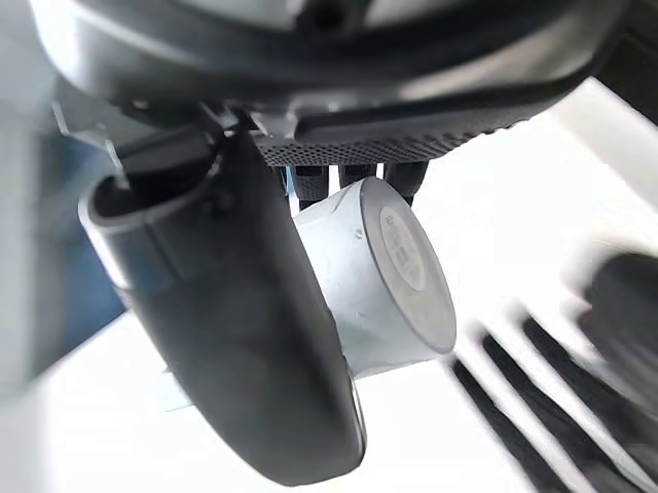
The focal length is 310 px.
Report the depth value at the spot at <181, 363>. -> 55 mm
Now determine: the spot at <431, 311> or the spot at <266, 252>, which is farther from the camera? -> the spot at <431, 311>
Can you see whether the spot at <641, 391> or the spot at <263, 468> is farther from the camera? -> the spot at <641, 391>
the spot at <574, 256> vs the spot at <364, 226>, which is further away -> the spot at <574, 256>
Please estimate how far the spot at <574, 256> lies from the spot at <364, 226>. -> 301 mm
